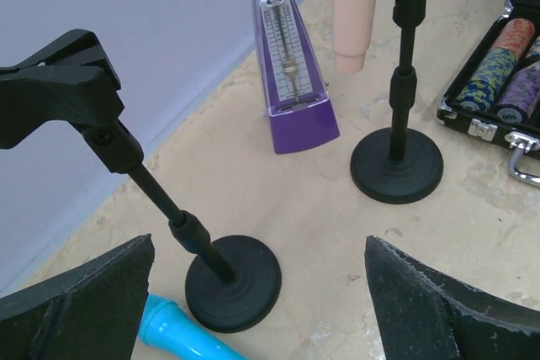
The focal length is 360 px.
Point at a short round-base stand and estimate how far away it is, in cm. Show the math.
Pixel: (229, 306)
Edges: (196, 319), (270, 249)
Size in pixels = sqrt((270 - 196)^2 + (319 - 249)^2) = 102 px
True size ≈ 10.8 cm
Depth = focal length * true size / size in pixels = 360 * 10.8 / 102 = 38.1 cm
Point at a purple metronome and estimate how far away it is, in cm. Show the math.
Pixel: (300, 113)
Edges: (260, 70), (316, 60)
Size in pixels = sqrt((316 - 260)^2 + (70 - 60)^2) = 57 px
True size ≈ 6.6 cm
Depth = focal length * true size / size in pixels = 360 * 6.6 / 57 = 41.7 cm
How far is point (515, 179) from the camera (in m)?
0.41
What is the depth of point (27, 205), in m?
0.47
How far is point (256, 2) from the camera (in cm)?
36.7
